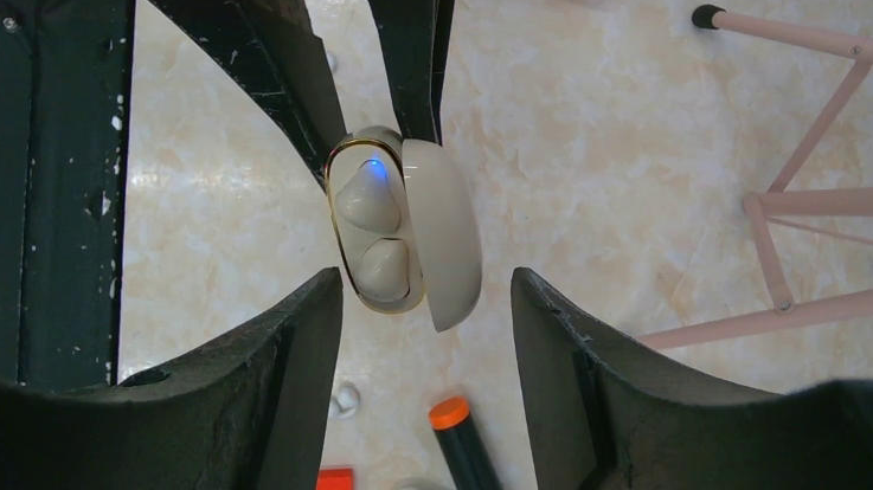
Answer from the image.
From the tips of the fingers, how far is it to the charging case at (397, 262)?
about 0.016m

